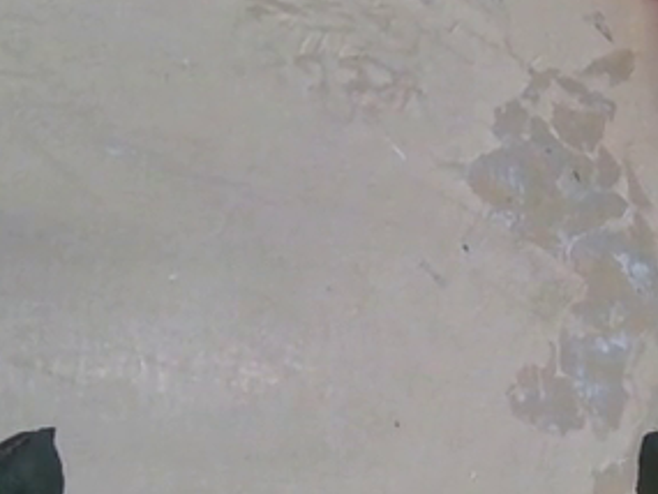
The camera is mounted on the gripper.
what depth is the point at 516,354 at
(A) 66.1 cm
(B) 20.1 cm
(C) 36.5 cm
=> C
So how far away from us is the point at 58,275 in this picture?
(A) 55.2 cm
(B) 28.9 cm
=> B
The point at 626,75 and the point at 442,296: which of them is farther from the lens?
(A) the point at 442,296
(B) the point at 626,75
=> B
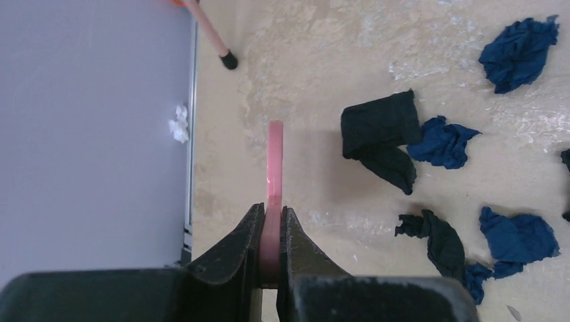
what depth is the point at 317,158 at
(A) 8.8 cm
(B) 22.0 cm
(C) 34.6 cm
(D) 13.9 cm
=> C
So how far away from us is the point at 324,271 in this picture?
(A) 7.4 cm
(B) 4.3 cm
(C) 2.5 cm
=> A
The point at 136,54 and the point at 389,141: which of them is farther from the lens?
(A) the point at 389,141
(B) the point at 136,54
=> B
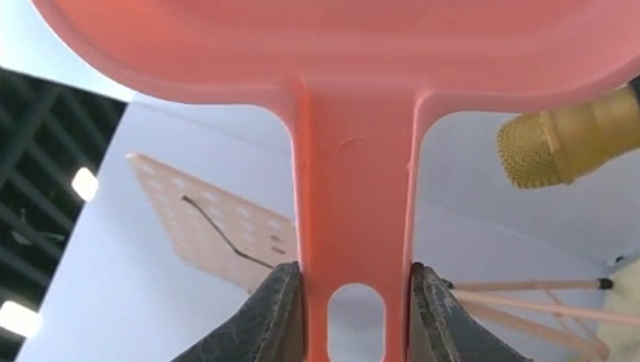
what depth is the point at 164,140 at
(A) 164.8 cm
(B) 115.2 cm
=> B
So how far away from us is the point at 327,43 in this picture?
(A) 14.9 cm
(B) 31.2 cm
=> A
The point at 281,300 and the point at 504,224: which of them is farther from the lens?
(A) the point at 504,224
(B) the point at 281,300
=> A
